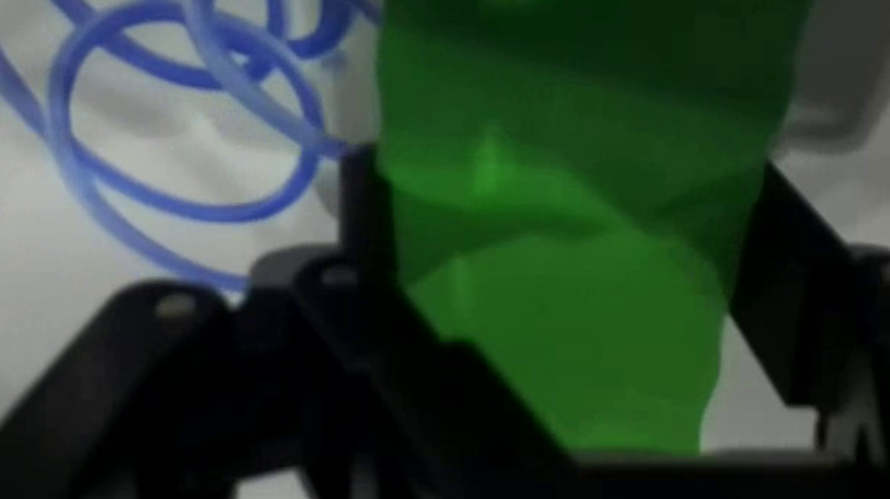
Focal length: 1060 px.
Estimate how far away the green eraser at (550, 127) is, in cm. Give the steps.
Actual span ~ 5.3 cm
Endpoints: (381, 124), (778, 132)
Span in the image = sqrt((778 - 381)**2 + (132 - 124)**2) = 397 px
Depth = focal length * actual span / span in the image = 1060 * 5.3 / 397 = 14.2 cm
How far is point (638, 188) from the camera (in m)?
0.15
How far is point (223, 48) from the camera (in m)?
0.16
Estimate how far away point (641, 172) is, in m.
0.15
